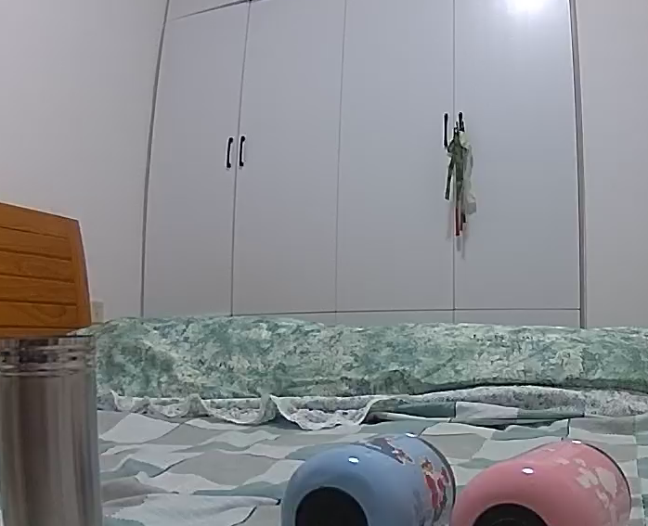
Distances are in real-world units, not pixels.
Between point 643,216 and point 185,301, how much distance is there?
173.3 centimetres

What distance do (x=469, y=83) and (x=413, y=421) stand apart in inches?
66.29

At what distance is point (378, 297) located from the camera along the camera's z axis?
241.3cm

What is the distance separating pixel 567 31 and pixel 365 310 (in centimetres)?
124.6

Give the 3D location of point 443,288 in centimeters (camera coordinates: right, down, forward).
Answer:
(40.4, 8.4, 233.1)

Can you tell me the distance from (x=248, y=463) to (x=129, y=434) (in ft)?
1.109

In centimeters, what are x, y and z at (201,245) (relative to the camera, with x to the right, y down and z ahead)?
(-48.3, -7.9, 271.4)

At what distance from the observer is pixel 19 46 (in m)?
2.142

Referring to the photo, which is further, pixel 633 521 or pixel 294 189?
pixel 294 189

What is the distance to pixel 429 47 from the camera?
8.086ft

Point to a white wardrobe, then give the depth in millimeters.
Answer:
(381, 104), 2503 millimeters

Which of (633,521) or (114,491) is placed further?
(114,491)

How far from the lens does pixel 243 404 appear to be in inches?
45.73

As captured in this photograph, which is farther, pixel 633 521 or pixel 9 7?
pixel 9 7

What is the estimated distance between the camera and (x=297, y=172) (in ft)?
8.502

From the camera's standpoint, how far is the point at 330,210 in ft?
8.280

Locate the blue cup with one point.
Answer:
(367, 509)

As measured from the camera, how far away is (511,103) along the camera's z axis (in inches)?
91.62

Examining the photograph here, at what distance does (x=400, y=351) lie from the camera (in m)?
1.211
